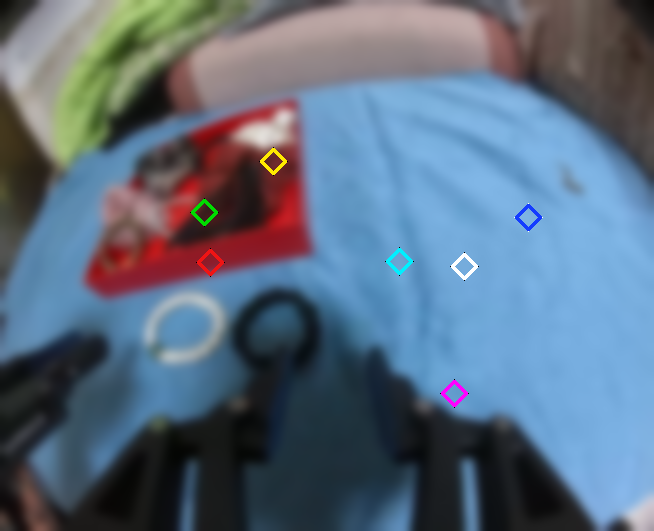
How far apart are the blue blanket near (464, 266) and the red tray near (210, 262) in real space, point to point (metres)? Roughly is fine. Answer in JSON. {"result_m": 0.18}
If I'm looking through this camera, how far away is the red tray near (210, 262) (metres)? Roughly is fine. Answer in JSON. {"result_m": 0.19}
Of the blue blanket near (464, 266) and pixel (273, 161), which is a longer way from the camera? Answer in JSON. {"result": "pixel (273, 161)"}
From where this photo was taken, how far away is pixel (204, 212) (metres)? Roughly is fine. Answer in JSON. {"result_m": 0.20}
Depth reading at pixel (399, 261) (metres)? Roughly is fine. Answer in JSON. {"result_m": 0.18}
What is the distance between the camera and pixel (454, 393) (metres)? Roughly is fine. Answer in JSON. {"result_m": 0.12}
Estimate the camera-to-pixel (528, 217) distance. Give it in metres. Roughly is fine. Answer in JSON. {"result_m": 0.18}
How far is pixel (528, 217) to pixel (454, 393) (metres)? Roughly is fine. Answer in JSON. {"result_m": 0.16}
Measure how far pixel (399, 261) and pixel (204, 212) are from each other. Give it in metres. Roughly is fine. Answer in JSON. {"result_m": 0.15}
